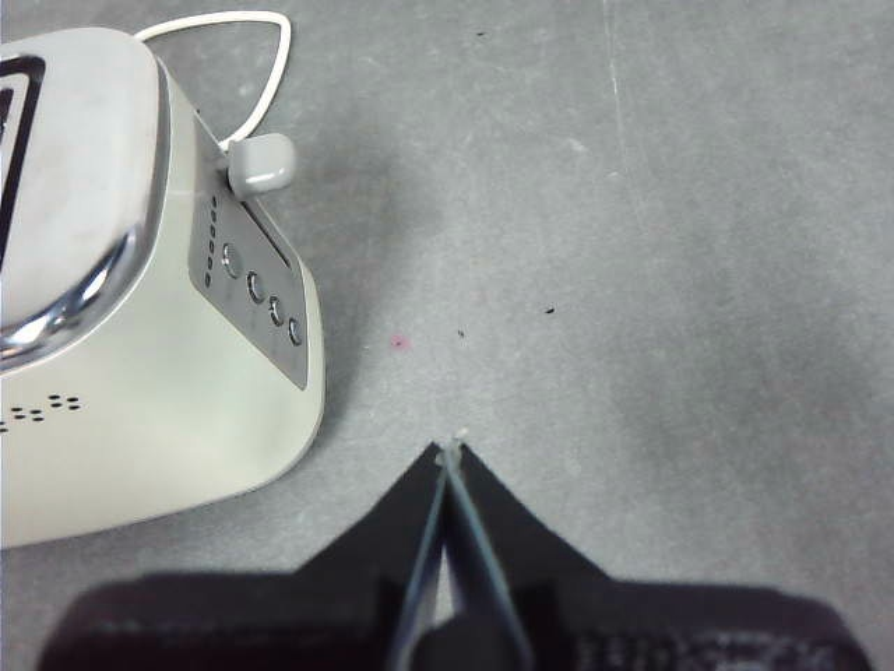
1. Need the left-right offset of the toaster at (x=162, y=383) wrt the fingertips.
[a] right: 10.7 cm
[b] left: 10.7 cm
b
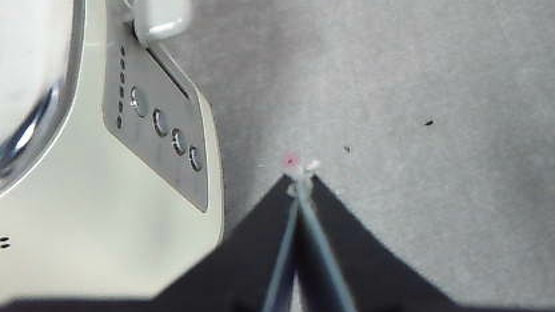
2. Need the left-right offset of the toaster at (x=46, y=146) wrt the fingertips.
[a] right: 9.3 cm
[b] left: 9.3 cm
b
